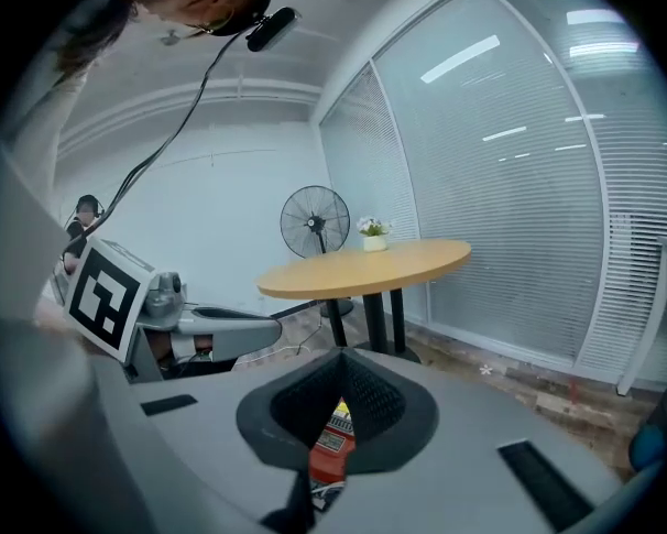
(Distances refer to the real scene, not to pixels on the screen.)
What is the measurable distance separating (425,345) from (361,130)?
1.886 meters

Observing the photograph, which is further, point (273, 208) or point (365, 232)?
point (273, 208)

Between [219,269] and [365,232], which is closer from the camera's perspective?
[365,232]

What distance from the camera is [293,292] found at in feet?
1.323

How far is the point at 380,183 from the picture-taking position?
1.285 meters

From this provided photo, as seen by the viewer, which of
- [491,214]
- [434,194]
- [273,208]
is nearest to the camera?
[491,214]

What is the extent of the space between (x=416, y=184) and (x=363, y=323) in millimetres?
1286

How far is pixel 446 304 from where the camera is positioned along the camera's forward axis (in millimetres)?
1043

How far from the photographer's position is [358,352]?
10.2 cm

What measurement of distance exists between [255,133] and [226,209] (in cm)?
103.6

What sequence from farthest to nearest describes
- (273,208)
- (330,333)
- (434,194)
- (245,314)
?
(273,208) > (330,333) > (434,194) > (245,314)

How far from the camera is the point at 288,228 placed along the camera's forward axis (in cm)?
177.8

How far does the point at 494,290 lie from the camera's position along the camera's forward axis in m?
0.721

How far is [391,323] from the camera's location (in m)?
1.443

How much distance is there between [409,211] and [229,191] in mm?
1857

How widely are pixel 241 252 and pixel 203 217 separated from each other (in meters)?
0.586

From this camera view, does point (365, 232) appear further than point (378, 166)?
No

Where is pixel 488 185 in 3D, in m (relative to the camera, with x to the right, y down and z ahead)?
(0.811, -0.434, 0.620)

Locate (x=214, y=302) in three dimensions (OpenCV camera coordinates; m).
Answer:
(-1.347, 0.395, 1.642)

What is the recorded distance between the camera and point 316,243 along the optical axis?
71.49 inches

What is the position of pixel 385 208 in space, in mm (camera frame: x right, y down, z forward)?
(438, -494, 1315)

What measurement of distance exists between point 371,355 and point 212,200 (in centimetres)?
213.8

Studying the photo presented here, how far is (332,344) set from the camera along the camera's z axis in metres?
1.324
